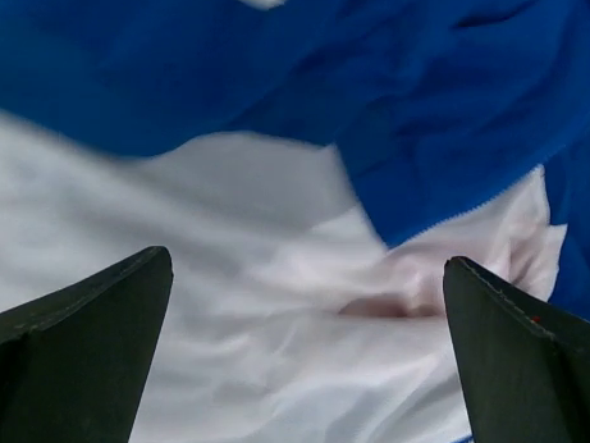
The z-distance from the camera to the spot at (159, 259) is 14.8 cm.
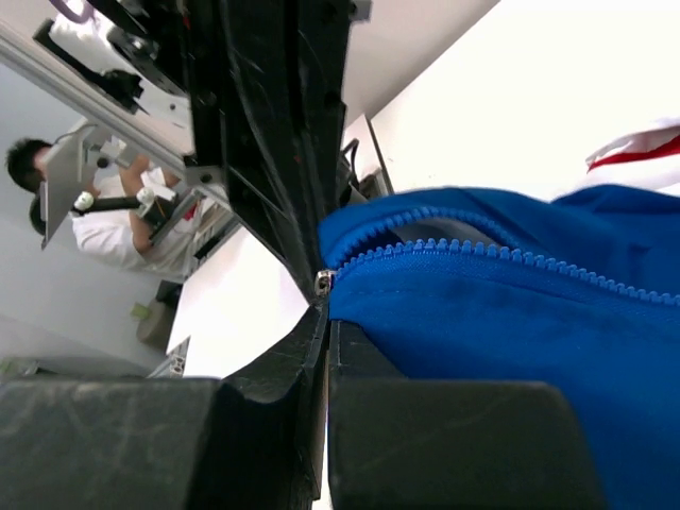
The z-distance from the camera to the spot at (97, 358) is 255.9 cm.
